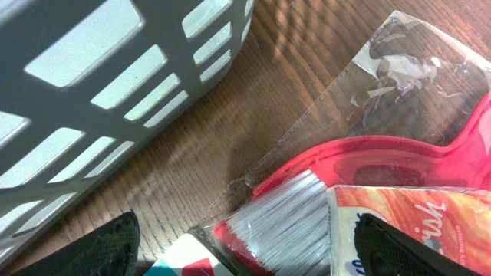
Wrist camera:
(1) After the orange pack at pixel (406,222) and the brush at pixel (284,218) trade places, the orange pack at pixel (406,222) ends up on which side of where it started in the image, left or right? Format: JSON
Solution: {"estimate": "left"}
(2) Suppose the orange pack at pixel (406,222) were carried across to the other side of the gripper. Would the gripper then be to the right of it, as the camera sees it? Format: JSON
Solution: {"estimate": "yes"}
